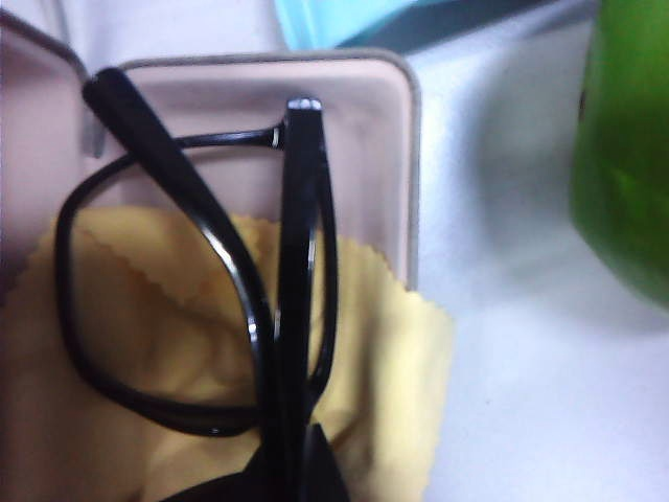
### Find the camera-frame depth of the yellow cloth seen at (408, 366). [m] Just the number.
0.109

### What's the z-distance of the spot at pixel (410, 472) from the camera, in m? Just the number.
0.109

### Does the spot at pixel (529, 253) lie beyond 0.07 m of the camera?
yes

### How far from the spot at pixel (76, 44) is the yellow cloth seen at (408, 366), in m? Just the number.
0.105

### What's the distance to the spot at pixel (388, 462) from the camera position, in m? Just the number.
0.107

